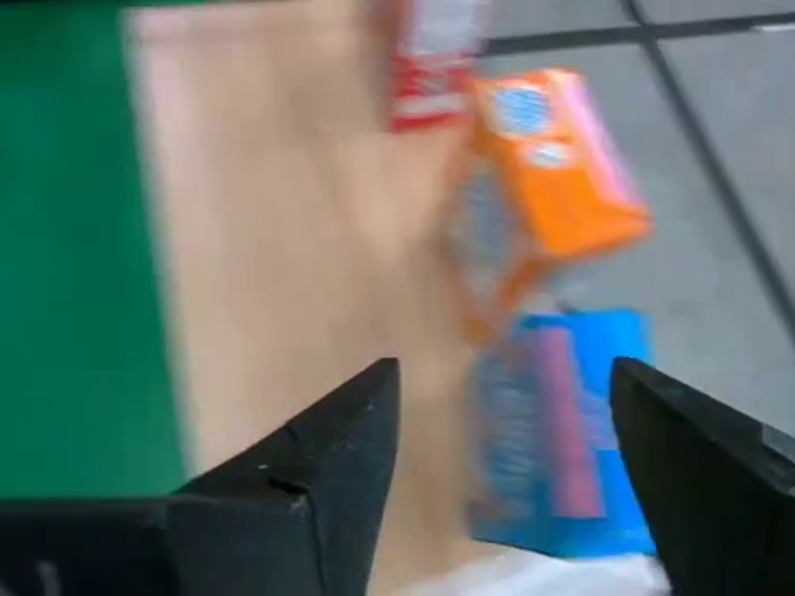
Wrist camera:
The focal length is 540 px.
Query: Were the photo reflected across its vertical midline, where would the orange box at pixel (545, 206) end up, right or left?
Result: left
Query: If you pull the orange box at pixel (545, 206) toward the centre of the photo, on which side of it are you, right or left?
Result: left
